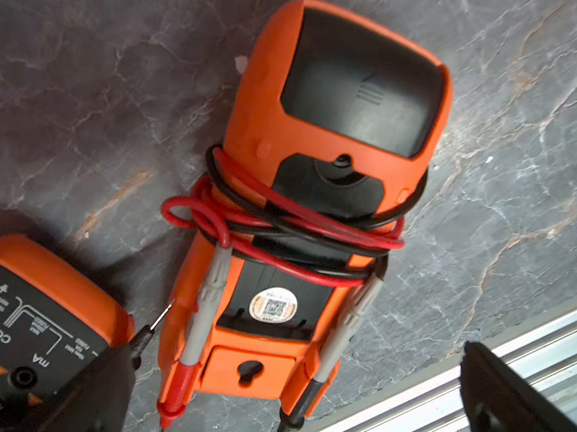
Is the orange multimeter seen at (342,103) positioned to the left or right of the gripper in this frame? right
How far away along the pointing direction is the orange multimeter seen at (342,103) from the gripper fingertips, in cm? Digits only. 4.8
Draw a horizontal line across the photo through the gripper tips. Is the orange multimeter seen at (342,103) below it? no
